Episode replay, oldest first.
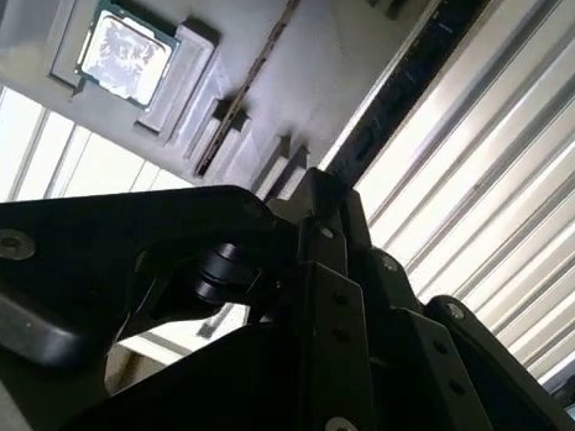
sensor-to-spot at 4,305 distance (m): 0.066
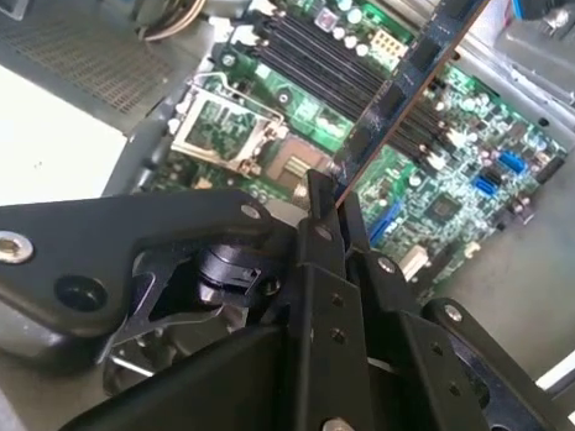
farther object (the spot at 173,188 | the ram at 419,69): spot at 173,188
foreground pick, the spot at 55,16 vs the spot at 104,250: spot at 104,250
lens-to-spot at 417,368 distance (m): 0.082
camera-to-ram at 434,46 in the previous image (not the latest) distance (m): 0.138
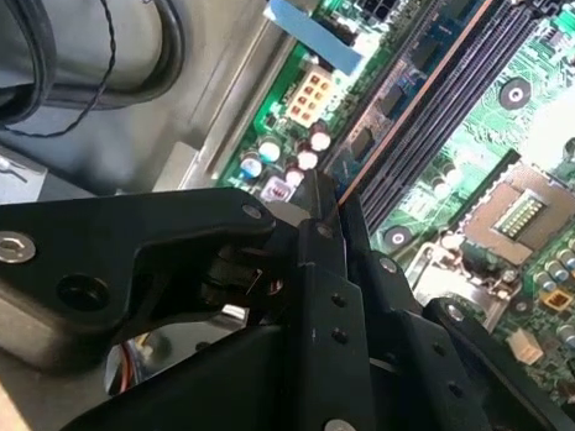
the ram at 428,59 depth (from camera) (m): 0.168
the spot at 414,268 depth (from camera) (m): 0.215
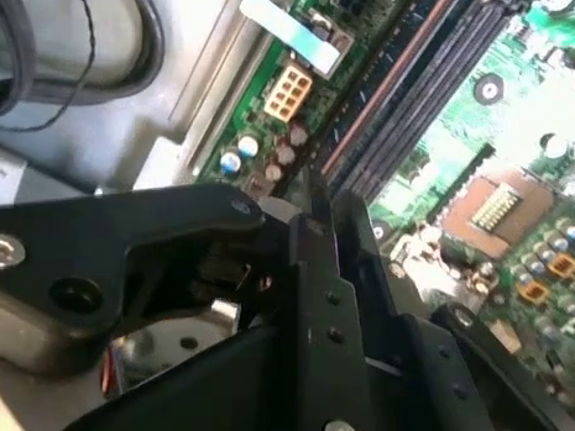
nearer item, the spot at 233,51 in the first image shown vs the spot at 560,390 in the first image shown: spot at 233,51 in the first image shown
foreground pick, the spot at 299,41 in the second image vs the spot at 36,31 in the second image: spot at 36,31 in the second image
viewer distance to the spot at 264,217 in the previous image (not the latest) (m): 0.113
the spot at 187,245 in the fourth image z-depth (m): 0.094
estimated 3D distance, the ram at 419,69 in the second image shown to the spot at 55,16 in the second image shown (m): 0.210
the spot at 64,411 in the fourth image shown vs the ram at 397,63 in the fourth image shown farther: ram at 397,63 in the fourth image shown
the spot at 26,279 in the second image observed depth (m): 0.068
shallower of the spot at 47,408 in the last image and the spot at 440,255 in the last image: spot at 47,408 in the last image
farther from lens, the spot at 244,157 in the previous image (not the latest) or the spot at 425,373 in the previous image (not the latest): spot at 244,157 in the previous image (not the latest)
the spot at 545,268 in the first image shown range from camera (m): 0.288
